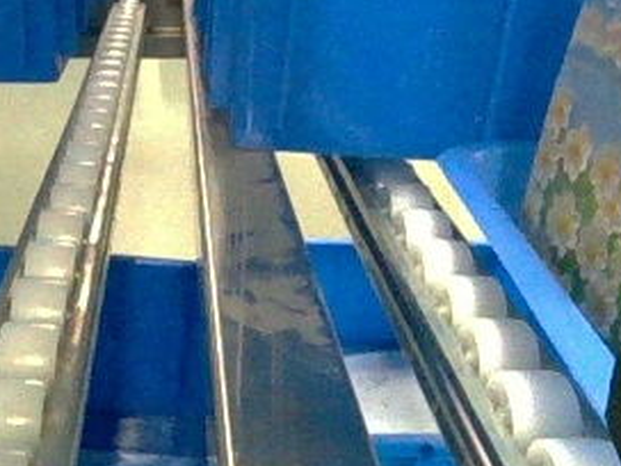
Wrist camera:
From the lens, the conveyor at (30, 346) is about 32.7 centimetres away.
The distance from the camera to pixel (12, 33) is 64.2 centimetres.
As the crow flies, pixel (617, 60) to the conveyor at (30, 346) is 23.9 centimetres.
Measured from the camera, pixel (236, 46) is 43.6 centimetres away.
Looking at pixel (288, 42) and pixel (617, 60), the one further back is pixel (288, 42).
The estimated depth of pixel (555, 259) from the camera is 38.2 centimetres.
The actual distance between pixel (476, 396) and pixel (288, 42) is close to 19.0 centimetres.
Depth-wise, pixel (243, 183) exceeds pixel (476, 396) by 10.5 centimetres.
